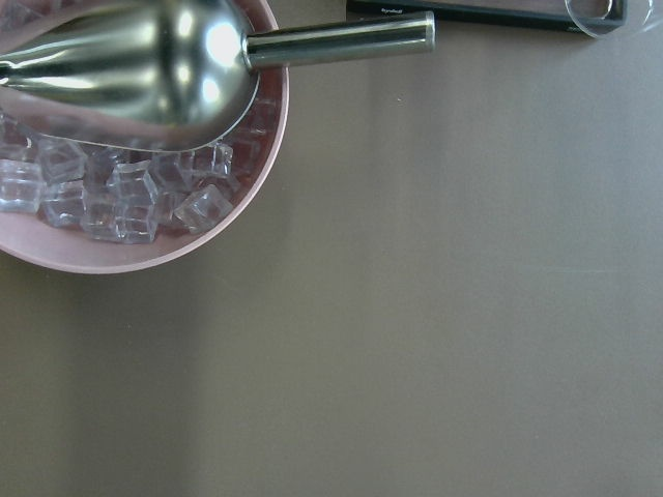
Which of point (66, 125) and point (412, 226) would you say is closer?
point (66, 125)

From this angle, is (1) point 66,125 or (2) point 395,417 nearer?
(1) point 66,125

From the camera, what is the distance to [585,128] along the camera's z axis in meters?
0.371

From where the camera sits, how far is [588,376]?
37.2 cm

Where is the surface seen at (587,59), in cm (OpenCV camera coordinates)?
(19.8, -14.5, 37.0)

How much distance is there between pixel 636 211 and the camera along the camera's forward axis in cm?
37.4

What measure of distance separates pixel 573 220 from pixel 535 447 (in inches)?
7.04

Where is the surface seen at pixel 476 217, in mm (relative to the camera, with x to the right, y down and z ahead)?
(109, -22, 364)

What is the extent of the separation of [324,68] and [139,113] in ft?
0.502

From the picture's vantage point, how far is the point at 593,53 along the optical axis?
0.371 metres

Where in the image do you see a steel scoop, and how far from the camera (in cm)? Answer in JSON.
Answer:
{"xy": [136, 74], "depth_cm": 24.2}

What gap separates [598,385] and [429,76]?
0.895 feet

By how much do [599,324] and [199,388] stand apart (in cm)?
30.9

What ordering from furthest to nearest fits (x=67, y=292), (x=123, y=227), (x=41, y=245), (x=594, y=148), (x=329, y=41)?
1. (x=594, y=148)
2. (x=67, y=292)
3. (x=123, y=227)
4. (x=41, y=245)
5. (x=329, y=41)

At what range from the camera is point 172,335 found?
0.347 meters

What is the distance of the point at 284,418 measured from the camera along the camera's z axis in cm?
35.4

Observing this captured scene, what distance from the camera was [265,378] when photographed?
35.3cm

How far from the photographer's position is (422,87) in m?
0.360
